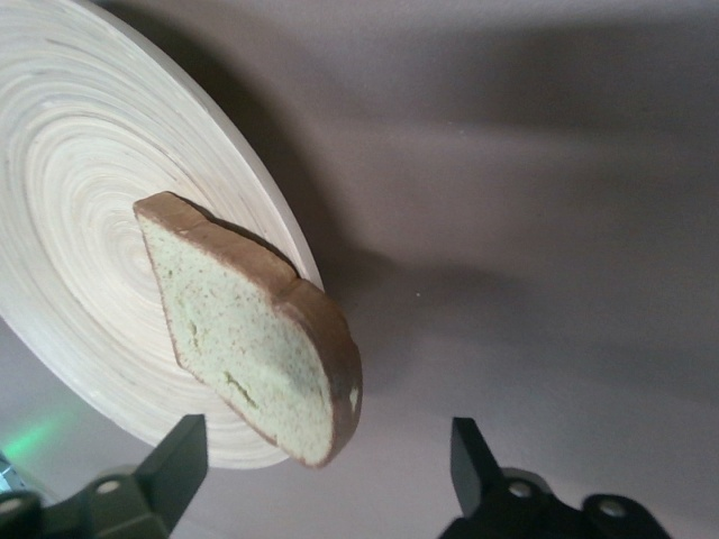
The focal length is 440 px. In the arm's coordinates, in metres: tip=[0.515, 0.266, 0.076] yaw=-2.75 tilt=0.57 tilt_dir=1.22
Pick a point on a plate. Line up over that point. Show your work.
Plate: at (108, 126)
Going straight down, the gripper lands at: (356, 389)
Error right in the image ≈ -0.157 m
Error up in the image ≈ 0.089 m
Image right, in the arm's axes = (cos(yaw), sin(yaw)) = (cos(-2.75), sin(-2.75)) = (-0.924, -0.382)
Image up, in the arm's axes = (-sin(yaw), cos(yaw)) = (0.382, -0.924)
Move = error right · image right + error up · image up = -0.157 · (-0.924, -0.382) + 0.089 · (0.382, -0.924) = (0.179, -0.022) m
Target = tip + move = (0.515, 0.266) + (0.179, -0.022) = (0.694, 0.244) m
Distance to move = √(0.179² + (-0.022)²) = 0.180 m
Lined up before moving (within 0.02 m)? 0.180 ≥ 0.02, so no
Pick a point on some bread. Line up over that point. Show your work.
Bread: at (258, 334)
Going straight down, the gripper lands at: (356, 389)
Error right in the image ≈ -0.049 m
Error up in the image ≈ 0.013 m
Image right, in the arm's axes = (cos(yaw), sin(yaw)) = (cos(-2.75), sin(-2.75)) = (-0.924, -0.382)
Image up, in the arm's axes = (-sin(yaw), cos(yaw)) = (0.382, -0.924)
Move = error right · image right + error up · image up = -0.049 · (-0.924, -0.382) + 0.013 · (0.382, -0.924) = (0.050, 0.007) m
Target = tip + move = (0.515, 0.266) + (0.050, 0.007) = (0.565, 0.273) m
Distance to move = √(0.050² + 0.007²) = 0.050 m
Lined up before moving (within 0.02 m)? 0.050 ≥ 0.02, so no
